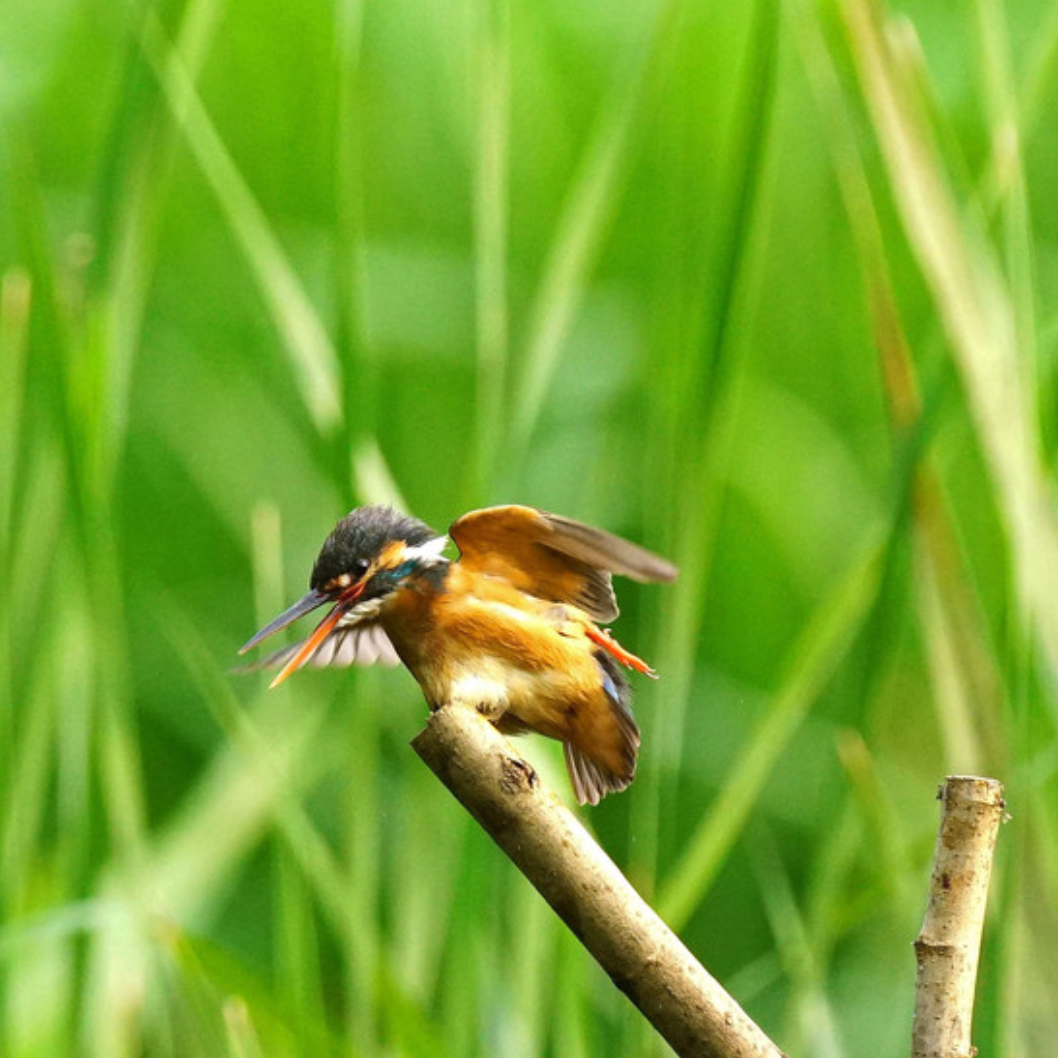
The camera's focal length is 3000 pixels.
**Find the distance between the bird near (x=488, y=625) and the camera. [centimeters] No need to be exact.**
86

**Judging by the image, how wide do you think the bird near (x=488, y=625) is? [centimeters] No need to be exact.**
6

